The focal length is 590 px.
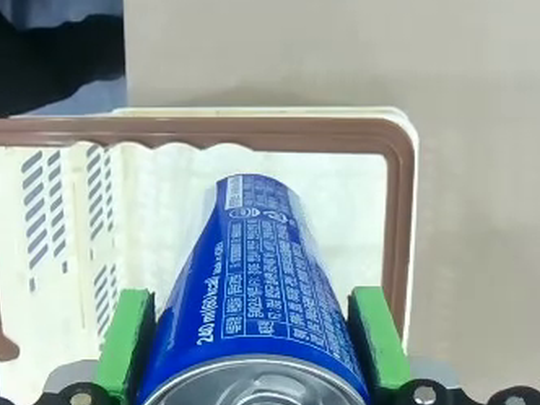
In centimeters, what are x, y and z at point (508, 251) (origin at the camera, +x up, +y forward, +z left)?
(-4.2, 45.3, -19.3)

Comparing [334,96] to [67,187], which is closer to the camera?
[67,187]

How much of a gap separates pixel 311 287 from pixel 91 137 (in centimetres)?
19.5

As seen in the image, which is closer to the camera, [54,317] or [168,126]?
[168,126]

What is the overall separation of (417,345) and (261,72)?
0.26 m

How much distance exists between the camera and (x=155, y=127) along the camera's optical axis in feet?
0.93

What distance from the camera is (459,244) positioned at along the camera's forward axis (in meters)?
0.46

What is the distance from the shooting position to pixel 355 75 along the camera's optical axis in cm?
45.3

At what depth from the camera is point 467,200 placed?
0.45 m

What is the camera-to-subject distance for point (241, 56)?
470 mm

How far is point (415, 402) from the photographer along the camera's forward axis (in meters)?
0.10

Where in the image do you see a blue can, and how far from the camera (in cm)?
(252, 306), 11.6 cm

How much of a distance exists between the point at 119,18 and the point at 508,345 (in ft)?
3.39

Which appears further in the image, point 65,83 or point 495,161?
point 65,83

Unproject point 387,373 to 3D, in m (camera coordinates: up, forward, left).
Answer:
(-0.033, 0.110, -0.023)

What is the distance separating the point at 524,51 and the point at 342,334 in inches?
14.86

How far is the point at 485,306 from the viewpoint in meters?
0.47

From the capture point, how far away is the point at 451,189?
0.45 m
